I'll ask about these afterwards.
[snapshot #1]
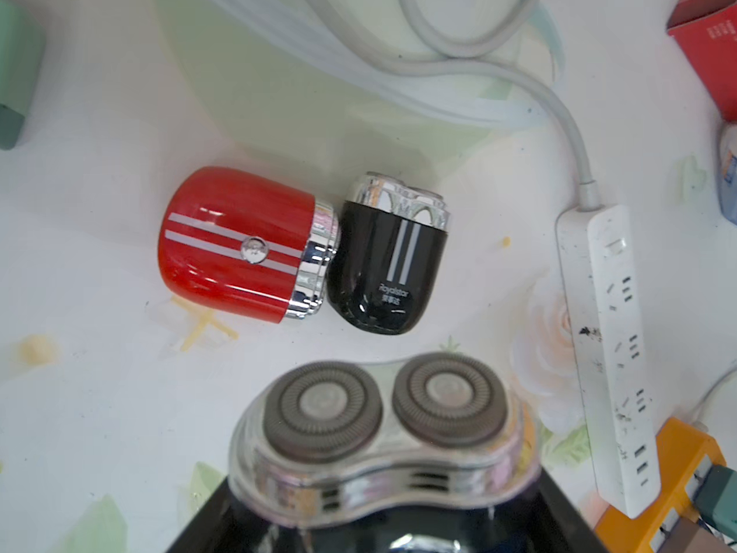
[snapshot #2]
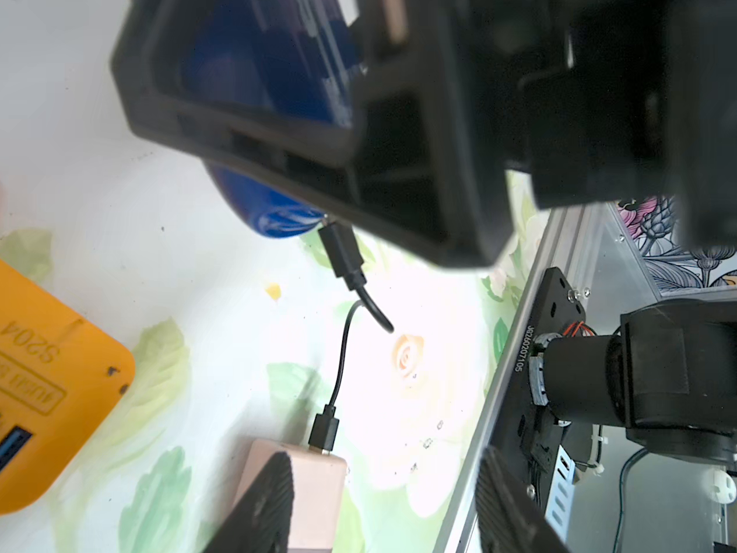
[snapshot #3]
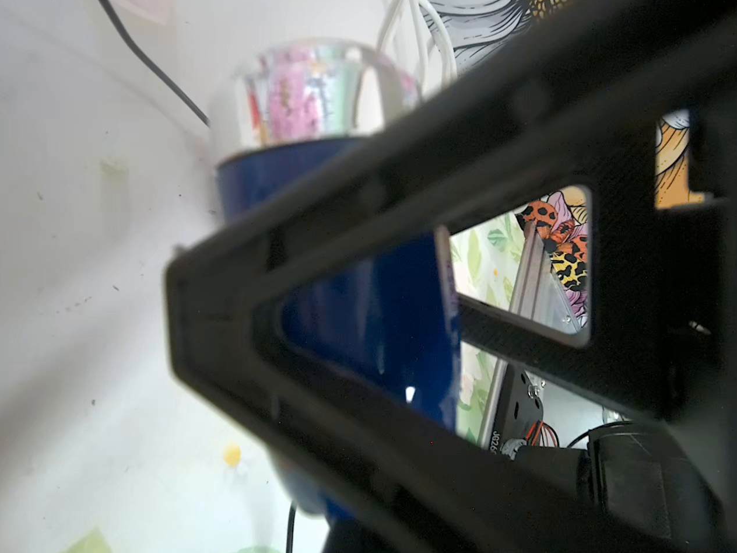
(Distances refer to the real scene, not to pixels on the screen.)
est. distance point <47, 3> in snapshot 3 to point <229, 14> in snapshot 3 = 0.08 m
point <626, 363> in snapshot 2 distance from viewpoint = 0.24 m
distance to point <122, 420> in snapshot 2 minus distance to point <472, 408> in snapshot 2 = -0.12 m
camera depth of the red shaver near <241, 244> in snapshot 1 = 0.16 m
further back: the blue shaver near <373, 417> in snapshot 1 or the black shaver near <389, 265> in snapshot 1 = the black shaver
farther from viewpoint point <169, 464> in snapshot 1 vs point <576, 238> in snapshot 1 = point <576, 238> in snapshot 1
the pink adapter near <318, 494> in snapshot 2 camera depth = 0.17 m
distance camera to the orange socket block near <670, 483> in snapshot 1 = 0.31 m
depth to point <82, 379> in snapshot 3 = 0.14 m
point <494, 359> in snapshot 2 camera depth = 0.30 m
